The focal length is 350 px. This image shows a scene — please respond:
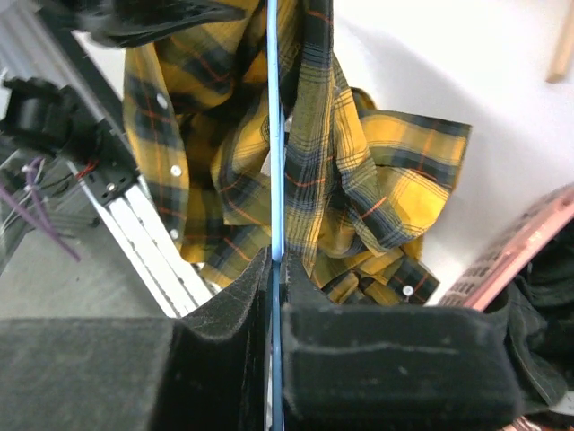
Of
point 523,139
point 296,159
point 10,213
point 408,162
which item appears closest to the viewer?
point 296,159

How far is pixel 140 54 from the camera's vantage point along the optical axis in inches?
10.86

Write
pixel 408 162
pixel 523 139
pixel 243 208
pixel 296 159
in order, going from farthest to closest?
pixel 523 139, pixel 243 208, pixel 408 162, pixel 296 159

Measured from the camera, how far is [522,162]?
1.486 feet

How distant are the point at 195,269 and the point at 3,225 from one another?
0.789 meters

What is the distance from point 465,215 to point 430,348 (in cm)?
46.6

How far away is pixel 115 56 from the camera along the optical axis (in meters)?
0.557

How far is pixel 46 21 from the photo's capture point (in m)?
0.583

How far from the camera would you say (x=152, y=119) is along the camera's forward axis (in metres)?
0.309

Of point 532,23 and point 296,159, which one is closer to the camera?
point 296,159

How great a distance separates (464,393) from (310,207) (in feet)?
0.708

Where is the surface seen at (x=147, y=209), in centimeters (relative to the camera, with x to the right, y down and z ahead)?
(-21.5, -0.5, 51.8)

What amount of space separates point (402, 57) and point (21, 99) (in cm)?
48.0

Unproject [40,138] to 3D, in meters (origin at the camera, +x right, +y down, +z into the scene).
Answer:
(-0.301, -0.088, 0.415)

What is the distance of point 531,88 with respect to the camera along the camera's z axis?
1.512 feet

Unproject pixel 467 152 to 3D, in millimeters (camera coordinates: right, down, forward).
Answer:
(230, -80, 463)

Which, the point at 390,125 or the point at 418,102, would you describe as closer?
the point at 390,125

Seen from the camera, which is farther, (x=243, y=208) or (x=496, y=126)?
(x=496, y=126)

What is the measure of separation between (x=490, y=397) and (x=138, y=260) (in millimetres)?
538

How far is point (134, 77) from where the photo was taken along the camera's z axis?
11.64 inches

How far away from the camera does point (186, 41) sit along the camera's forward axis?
11.21 inches

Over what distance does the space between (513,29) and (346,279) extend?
1.332 feet

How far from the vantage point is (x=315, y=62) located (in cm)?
21.0
